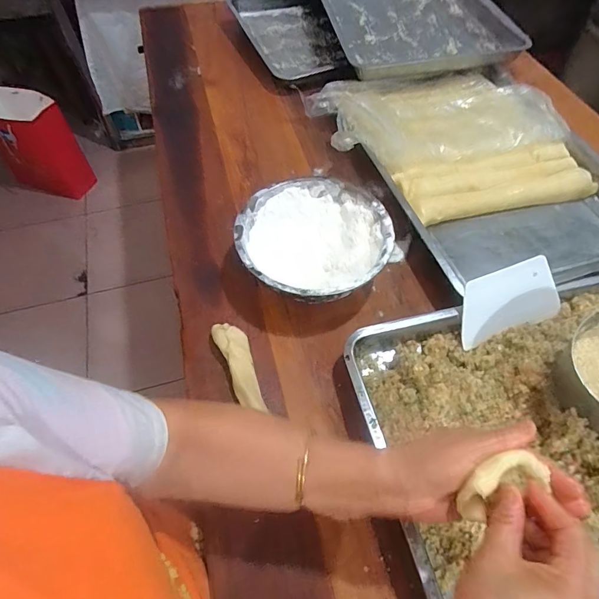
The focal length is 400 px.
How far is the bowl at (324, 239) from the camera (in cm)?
60.9
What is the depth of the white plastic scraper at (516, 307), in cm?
53.9
